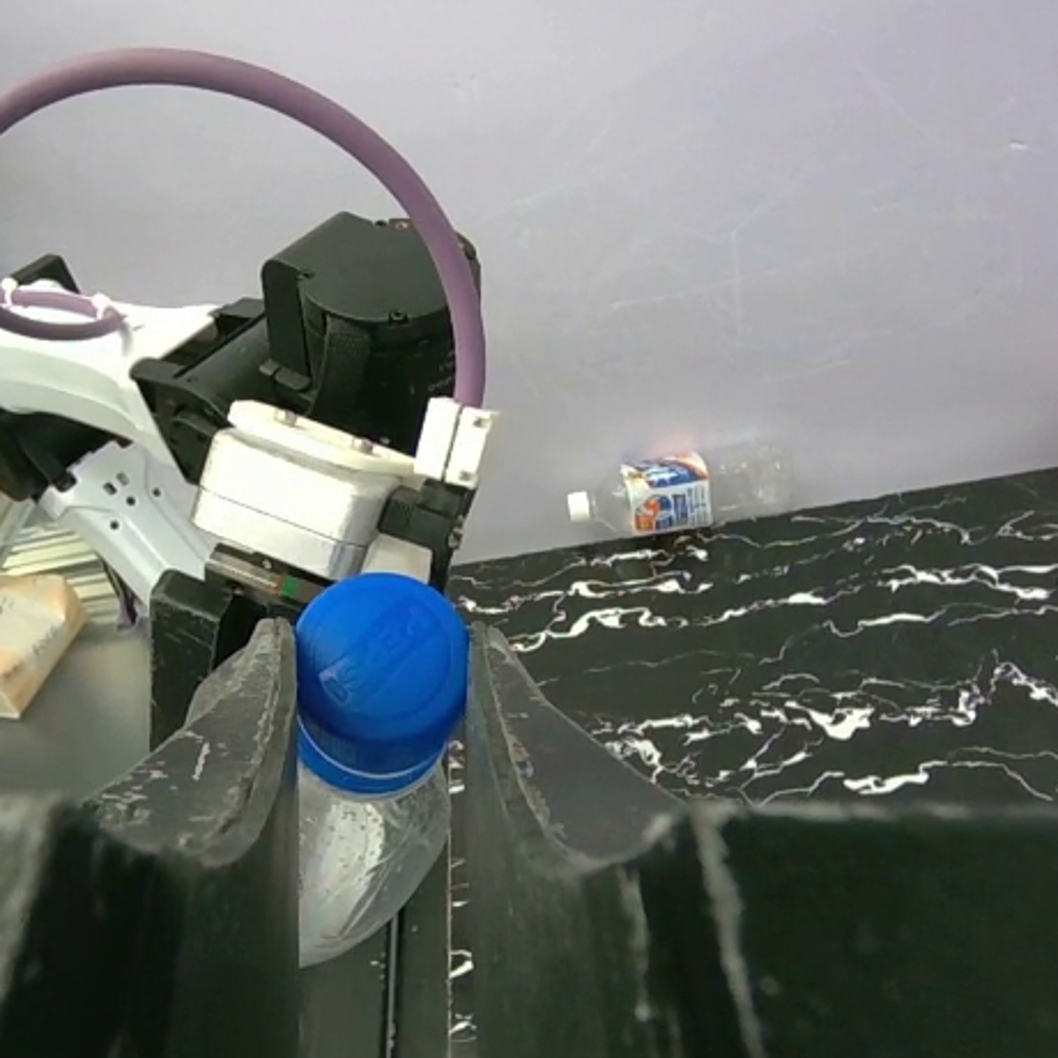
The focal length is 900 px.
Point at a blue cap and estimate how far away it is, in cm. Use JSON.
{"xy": [380, 638], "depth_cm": 13.9}
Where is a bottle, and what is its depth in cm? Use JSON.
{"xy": [737, 481], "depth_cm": 80.9}
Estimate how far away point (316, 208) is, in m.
0.719
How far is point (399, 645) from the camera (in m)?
0.139
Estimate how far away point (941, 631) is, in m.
0.680
